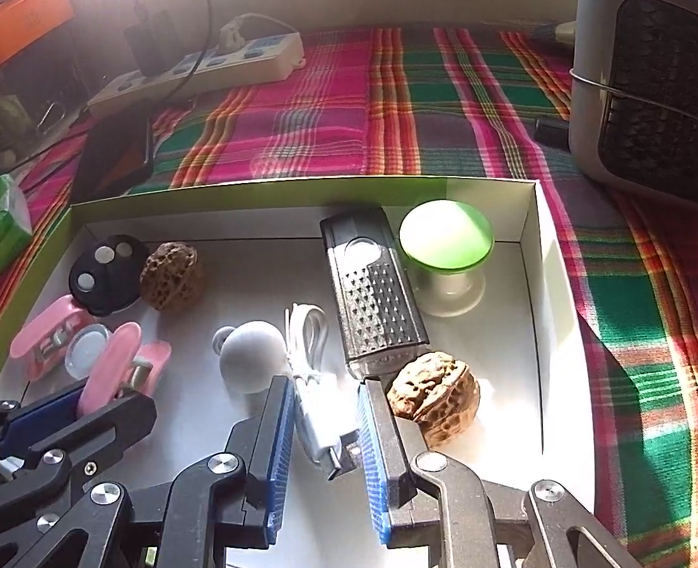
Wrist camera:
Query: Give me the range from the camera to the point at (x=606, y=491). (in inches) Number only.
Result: 3.5
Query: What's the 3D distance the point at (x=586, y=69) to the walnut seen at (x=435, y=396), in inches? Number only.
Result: 6.0
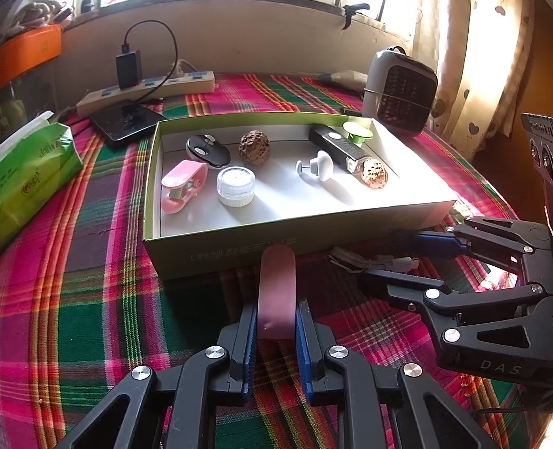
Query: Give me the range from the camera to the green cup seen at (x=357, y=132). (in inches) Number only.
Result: 11.0
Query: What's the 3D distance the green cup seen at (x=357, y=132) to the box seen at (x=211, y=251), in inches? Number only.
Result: 9.3
